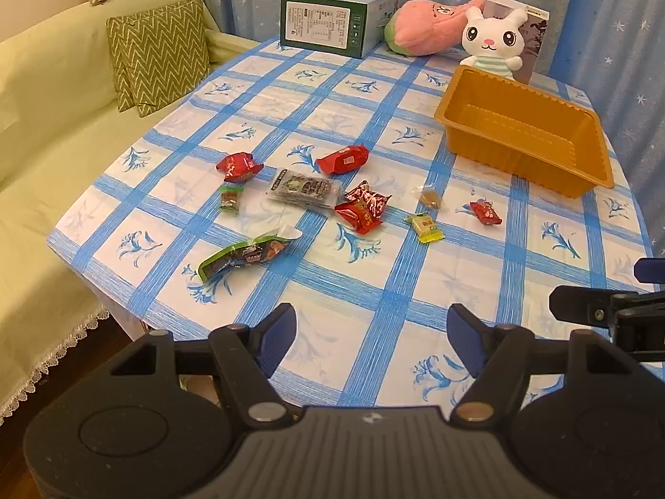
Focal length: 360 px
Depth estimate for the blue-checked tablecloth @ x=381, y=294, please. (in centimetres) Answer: 34.6 centimetres
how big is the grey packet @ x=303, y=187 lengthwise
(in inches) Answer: 3.2 inches
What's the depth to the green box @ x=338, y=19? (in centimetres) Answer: 65.5 centimetres
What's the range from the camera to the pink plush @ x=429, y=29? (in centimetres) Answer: 67.2 centimetres
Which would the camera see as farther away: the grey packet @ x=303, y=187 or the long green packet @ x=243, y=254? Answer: the grey packet
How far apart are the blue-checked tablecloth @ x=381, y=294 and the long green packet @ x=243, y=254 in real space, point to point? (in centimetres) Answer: 14.2 centimetres
